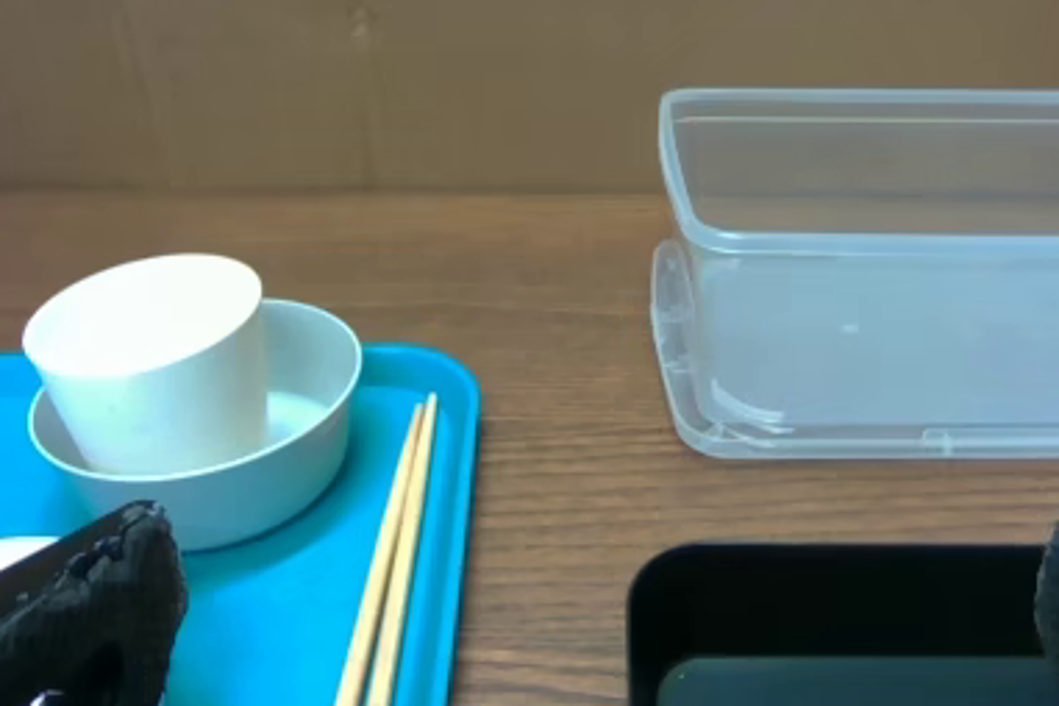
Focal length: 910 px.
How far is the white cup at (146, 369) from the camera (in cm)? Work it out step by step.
Actual size: about 8.0 cm
Endpoints: (137, 261), (155, 474)
Apparent size = sqrt((155 - 137)^2 + (474 - 261)^2) = 214 px
Depth = focal length * actual size / apparent size = 910 * 8.0 / 214 = 34.0 cm
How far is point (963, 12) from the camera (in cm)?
58.8
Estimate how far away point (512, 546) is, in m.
0.341
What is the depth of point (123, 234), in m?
0.579
